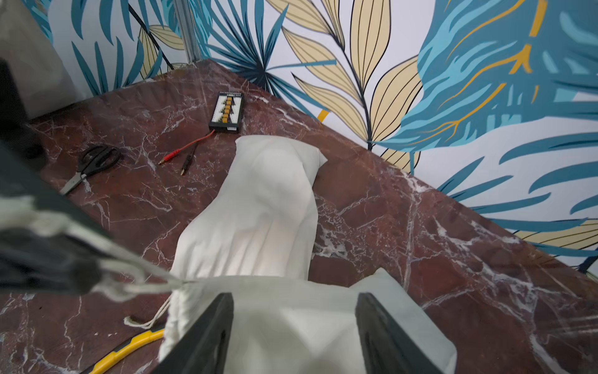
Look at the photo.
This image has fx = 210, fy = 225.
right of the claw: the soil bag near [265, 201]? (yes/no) no
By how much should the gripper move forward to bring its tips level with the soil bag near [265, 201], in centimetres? 19.2
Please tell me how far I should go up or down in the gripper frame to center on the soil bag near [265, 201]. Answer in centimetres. down 6.4
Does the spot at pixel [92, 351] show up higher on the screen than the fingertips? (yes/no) no
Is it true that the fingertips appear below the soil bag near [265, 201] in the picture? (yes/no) yes
